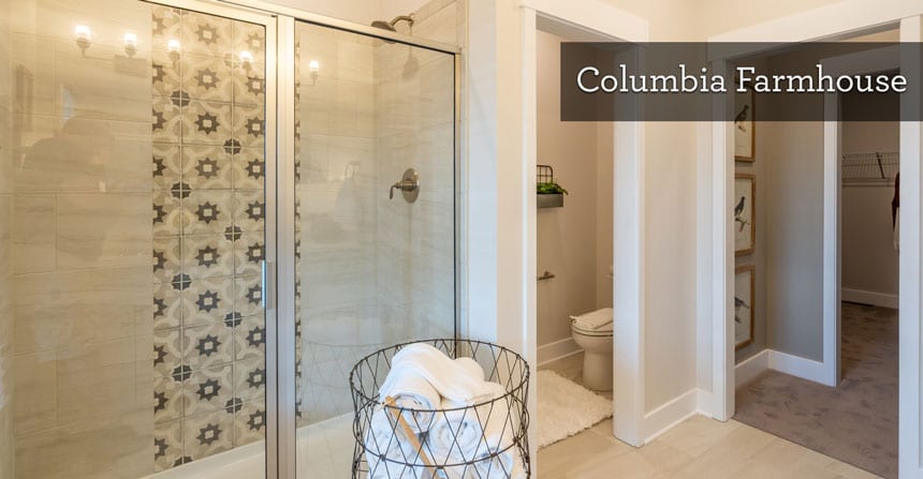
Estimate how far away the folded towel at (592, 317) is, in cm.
283.4
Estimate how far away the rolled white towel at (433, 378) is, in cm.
133.5
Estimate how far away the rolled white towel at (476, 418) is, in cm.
120.4
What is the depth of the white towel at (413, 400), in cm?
123.3
